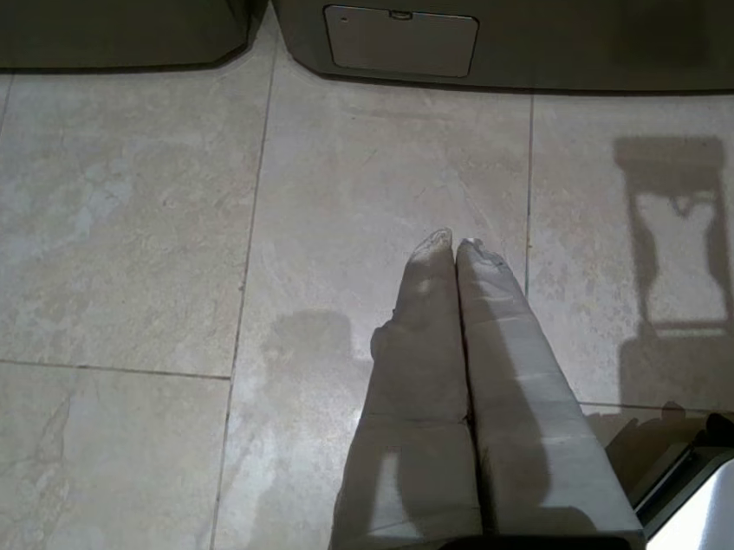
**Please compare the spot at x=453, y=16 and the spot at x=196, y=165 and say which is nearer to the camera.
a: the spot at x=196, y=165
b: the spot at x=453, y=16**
b

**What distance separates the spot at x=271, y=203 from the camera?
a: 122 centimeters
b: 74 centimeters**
b

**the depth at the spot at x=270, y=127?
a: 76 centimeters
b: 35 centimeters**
a

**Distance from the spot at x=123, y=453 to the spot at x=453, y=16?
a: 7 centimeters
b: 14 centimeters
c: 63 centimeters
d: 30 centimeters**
c

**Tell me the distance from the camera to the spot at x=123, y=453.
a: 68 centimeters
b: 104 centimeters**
a

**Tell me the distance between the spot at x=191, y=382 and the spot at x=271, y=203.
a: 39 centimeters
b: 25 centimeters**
b

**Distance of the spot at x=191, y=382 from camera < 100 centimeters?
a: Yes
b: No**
a

